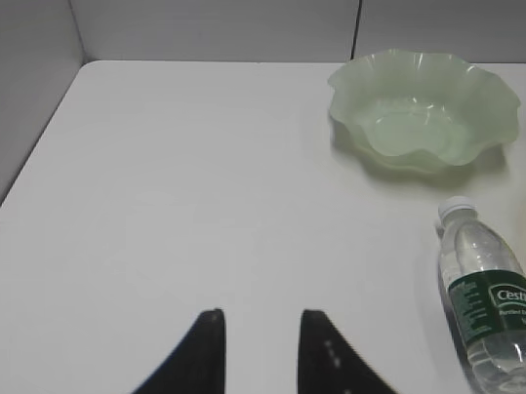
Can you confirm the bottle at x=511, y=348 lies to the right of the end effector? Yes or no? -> yes
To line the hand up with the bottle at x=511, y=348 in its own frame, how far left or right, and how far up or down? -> right: 6.9 in / down: 5.0 in
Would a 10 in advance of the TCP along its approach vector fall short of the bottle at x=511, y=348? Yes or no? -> no
